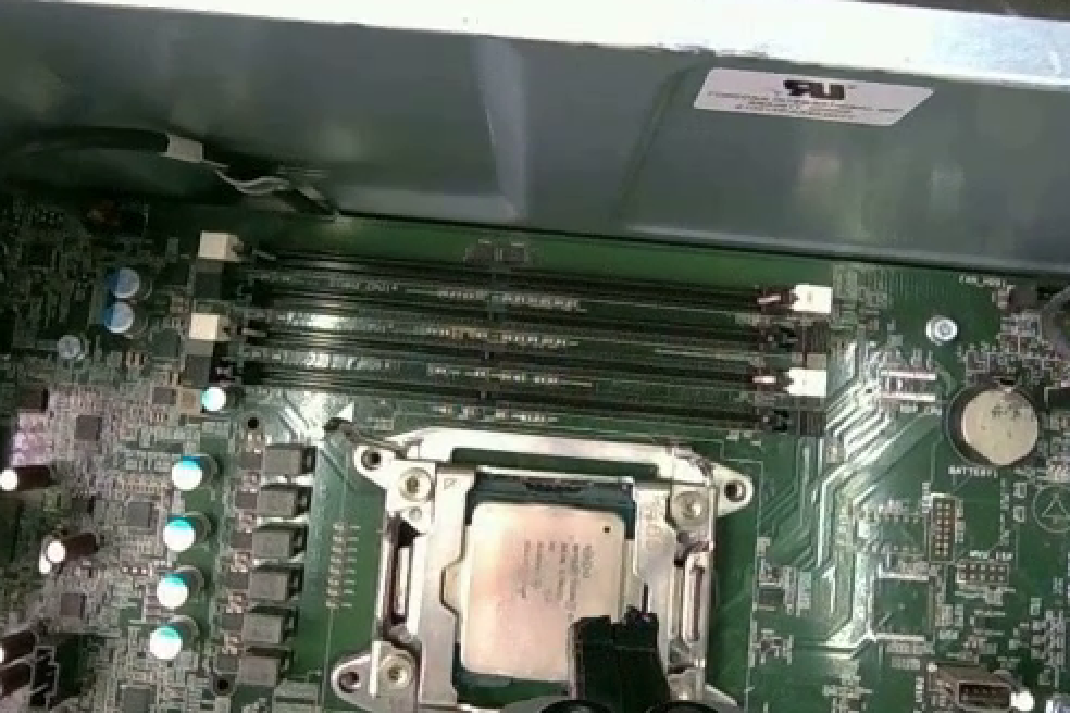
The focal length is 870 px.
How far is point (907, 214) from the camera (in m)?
0.178
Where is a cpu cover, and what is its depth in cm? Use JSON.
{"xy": [401, 564], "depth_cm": 21.5}
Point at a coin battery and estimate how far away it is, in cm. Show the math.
Position in the image: (988, 424)
Opposite edges: (947, 424), (1038, 424)
Apparent size = 1038 − 947 = 91 px
Actual size ≈ 2.3 cm
Depth = focal length × actual size / apparent size = 870 × 2.3 / 91 = 22.0 cm
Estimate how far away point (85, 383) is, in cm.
22.4
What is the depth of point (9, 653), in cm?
20.8
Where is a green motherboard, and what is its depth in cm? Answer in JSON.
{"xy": [897, 522], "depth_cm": 22.2}
